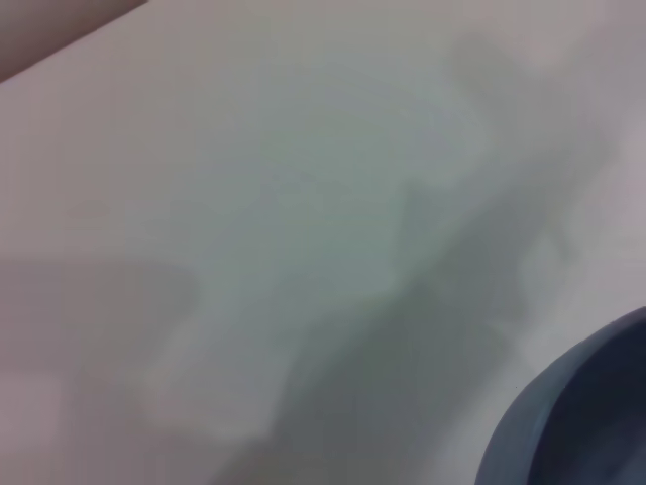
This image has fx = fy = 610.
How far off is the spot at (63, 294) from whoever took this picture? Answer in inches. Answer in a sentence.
The distance between the lens and the spot at (63, 294) is 11.3 in.
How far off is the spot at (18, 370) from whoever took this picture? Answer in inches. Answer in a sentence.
The distance between the lens and the spot at (18, 370) is 10.6 in.
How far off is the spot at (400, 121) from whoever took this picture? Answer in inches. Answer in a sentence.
The distance between the lens and the spot at (400, 121) is 14.6 in.
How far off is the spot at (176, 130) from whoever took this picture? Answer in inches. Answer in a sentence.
The distance between the lens and the spot at (176, 130) is 13.2 in.
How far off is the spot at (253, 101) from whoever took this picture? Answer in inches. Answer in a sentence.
The distance between the lens and the spot at (253, 101) is 13.9 in.
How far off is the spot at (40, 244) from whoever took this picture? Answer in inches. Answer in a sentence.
The distance between the lens and the spot at (40, 244) is 11.6 in.
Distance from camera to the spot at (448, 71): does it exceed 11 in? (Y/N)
Y.
